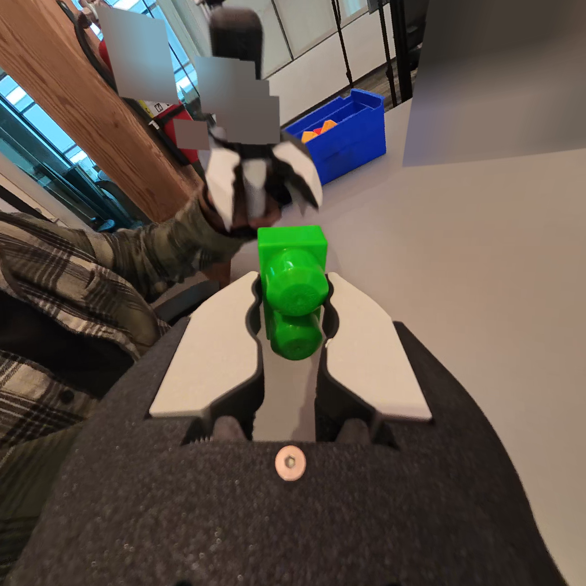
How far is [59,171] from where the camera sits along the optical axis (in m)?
3.462

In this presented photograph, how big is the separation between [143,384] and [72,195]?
15.914ft

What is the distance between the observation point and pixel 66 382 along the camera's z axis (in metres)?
0.240

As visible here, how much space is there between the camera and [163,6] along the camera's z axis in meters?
3.289

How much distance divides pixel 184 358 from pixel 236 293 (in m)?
0.038

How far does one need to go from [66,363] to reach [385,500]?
31.9 centimetres

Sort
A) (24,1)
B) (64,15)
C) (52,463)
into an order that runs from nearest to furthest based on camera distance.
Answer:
(52,463)
(24,1)
(64,15)

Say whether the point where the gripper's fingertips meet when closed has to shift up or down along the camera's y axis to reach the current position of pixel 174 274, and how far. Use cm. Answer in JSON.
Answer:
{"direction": "up", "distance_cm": 2.4}

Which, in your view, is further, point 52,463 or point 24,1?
point 24,1

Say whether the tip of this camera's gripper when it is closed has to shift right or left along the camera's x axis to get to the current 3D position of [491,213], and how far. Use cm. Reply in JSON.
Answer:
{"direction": "right", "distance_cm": 25.2}

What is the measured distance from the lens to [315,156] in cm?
52.0

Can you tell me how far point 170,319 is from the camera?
0.588 m

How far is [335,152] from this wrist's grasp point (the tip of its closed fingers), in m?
0.483

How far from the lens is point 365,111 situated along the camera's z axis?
1.547ft

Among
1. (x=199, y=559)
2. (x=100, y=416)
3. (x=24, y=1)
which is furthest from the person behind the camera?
(x=24, y=1)

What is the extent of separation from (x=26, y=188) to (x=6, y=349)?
2323 millimetres

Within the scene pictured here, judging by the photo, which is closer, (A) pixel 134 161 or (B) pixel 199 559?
(B) pixel 199 559

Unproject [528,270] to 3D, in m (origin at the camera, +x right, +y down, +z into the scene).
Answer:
(0.237, -0.022, 0.248)

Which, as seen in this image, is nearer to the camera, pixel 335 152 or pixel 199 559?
pixel 199 559

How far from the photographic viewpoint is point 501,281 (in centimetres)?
25.2

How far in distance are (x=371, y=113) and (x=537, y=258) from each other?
397mm

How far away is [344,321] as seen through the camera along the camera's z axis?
0.092 metres

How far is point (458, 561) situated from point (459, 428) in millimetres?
27

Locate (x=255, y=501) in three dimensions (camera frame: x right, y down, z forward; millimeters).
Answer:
(-7, 37, 44)

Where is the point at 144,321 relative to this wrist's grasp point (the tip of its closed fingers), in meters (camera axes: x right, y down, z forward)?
(-0.214, 0.050, 0.212)

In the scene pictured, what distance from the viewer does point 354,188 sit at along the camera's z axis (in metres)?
0.503

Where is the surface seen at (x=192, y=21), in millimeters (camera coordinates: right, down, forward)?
(-1379, -3706, 3360)
